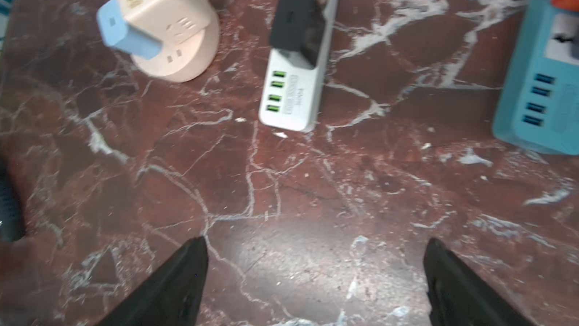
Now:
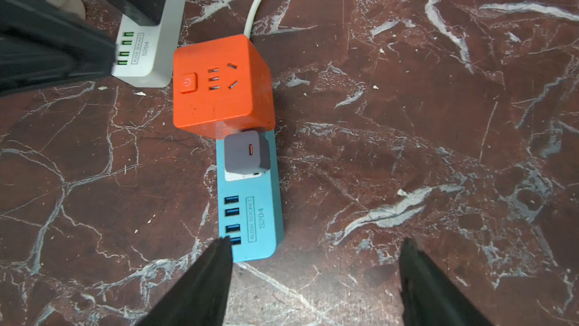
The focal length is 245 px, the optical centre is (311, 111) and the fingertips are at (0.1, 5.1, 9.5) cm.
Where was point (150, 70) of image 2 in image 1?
[305, 124]
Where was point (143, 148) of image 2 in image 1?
[284, 198]
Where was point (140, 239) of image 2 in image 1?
[283, 292]
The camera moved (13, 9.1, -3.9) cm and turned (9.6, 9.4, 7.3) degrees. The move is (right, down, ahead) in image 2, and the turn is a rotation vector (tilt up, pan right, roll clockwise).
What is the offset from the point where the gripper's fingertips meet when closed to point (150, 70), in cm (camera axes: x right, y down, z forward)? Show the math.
Match in image 1: (305, 124)
Lens distortion: small
Without the rotation = (305, 124) rotated by (-9.6, -9.4, -7.3) degrees = (268, 170)
Parallax in x = 268 - 150 = 118 px
Pixels from centre = 268 - 311 = -43 px
Depth = (focal length * move right - pixels from centre * move ahead) / parallax = (245 * 13 - (-43) * (-3.9)) / 118 = (3185 - 167.7) / 118 = 3017.3 / 118 = 25.6 cm
Right of the camera: about -16.8 cm
Down from the camera: about -3.9 cm
Offset = (right, down, depth) - fingertips = (-16.8, -3.9, 25.6) - (0.1, 5.1, 9.5) = (-16.9, -9.0, 16.1) cm
Between the fingers? no
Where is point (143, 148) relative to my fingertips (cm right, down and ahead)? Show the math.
Match in image 1: (284, 198)
Lens distortion: small
Without the rotation = (284, 198) rotated by (-9.6, -9.4, -7.3) degrees = (254, 257)
Parallax in x = 254 - 143 = 111 px
Pixels from centre = 254 - 311 = -57 px
Depth = (focal length * move right - pixels from centre * move ahead) / parallax = (245 * 13 - (-57) * (-3.9)) / 111 = (3185 - 222.3) / 111 = 2962.7 / 111 = 26.7 cm
Right of the camera: about -18.3 cm
Down from the camera: about 3.8 cm
Offset = (right, down, depth) - fingertips = (-18.3, 3.8, 26.7) - (0.1, 5.1, 9.5) = (-18.4, -1.3, 17.2) cm
Between the fingers? no
